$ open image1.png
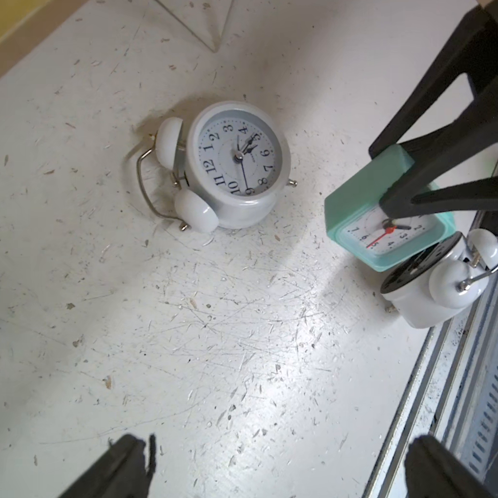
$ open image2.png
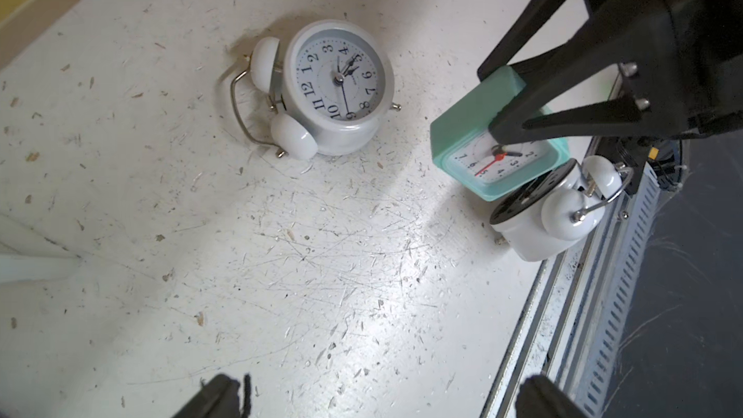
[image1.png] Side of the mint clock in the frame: right.
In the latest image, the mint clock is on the right.
